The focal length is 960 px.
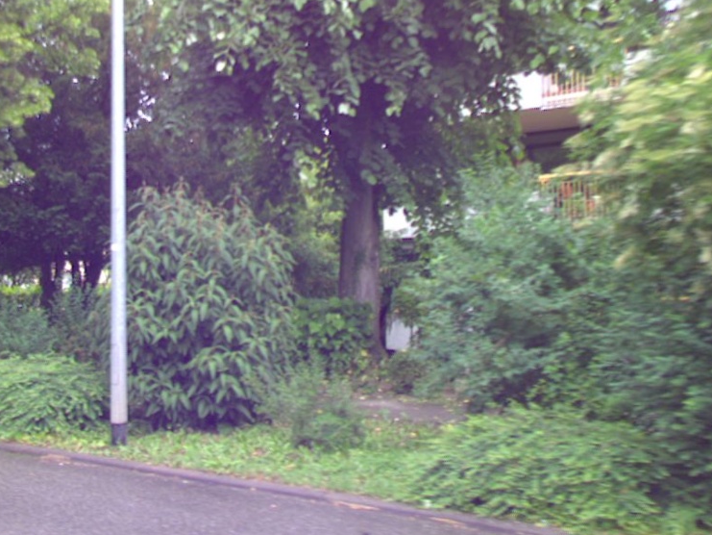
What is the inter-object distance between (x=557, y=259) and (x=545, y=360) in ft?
4.17

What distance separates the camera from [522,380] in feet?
26.1

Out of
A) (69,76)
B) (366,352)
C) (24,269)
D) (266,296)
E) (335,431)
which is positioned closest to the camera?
(335,431)

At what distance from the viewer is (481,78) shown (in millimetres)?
14458

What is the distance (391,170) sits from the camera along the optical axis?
13615 millimetres

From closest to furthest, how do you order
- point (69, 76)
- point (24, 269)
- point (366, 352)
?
point (366, 352) → point (69, 76) → point (24, 269)

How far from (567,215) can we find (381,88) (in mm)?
5694

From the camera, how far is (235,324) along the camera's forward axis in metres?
10.4

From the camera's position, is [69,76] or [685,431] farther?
[69,76]

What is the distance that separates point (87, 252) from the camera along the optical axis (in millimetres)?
18055

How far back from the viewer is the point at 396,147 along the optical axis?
48.6 ft

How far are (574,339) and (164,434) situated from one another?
4.61 m

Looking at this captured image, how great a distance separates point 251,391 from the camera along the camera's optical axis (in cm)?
1027

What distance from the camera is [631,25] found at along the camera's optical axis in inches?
271

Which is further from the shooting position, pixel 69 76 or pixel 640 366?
pixel 69 76

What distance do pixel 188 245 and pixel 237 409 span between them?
6.28 ft

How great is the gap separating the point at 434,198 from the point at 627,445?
28.2 ft

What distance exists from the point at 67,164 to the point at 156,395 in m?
7.93

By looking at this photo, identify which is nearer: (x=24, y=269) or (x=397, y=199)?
(x=397, y=199)

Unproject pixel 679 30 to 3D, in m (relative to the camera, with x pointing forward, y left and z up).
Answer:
(7.61, -2.33, 1.70)

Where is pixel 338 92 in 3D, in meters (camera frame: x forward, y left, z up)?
(12.07, 0.25, 2.11)

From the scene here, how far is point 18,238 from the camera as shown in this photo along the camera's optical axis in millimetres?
17375

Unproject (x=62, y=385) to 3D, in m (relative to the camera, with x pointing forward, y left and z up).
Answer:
(10.27, 3.25, -1.28)
